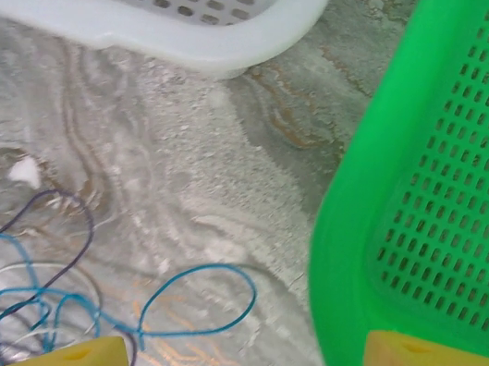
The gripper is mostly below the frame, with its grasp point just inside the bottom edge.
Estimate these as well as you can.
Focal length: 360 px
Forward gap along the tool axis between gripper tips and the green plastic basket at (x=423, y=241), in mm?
104

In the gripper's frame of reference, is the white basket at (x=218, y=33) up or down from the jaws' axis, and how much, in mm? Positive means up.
75

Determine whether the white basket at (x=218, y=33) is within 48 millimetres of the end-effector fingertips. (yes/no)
no

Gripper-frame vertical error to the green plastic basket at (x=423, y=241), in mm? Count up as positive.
-27

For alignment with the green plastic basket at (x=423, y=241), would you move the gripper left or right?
right

